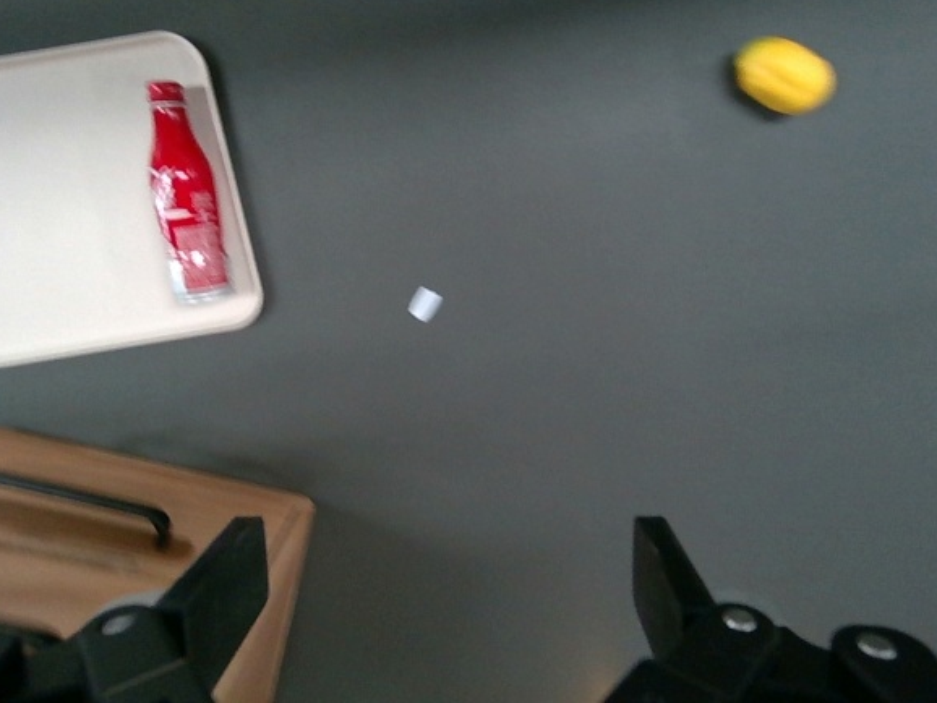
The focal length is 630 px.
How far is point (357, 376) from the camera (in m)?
0.613
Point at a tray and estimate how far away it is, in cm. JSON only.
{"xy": [62, 269], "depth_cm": 58.5}
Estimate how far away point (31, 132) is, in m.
0.560
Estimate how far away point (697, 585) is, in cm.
10.8
